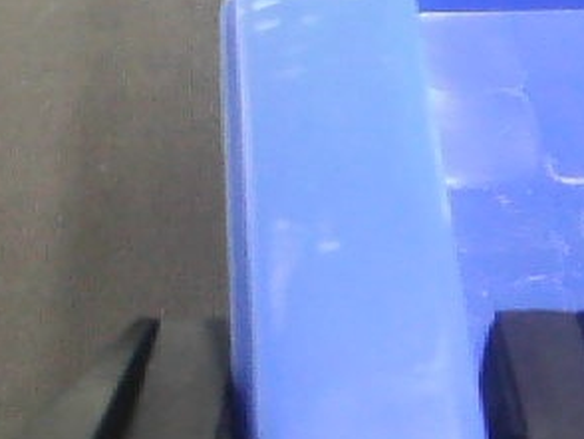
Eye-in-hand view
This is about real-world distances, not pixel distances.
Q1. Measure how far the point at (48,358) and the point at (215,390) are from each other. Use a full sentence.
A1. Taking depth into account, the point at (48,358) and the point at (215,390) are 471 millimeters apart.

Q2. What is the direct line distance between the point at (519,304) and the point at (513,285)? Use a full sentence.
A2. The distance separating the point at (519,304) and the point at (513,285) is roughly 7 millimeters.

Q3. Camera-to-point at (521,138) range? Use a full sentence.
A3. The estimated depth of the point at (521,138) from the camera is 305 millimeters.

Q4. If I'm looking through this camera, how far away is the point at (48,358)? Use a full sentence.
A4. The picture puts the point at (48,358) at a depth of 549 millimeters.

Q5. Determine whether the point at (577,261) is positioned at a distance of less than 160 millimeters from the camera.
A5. no

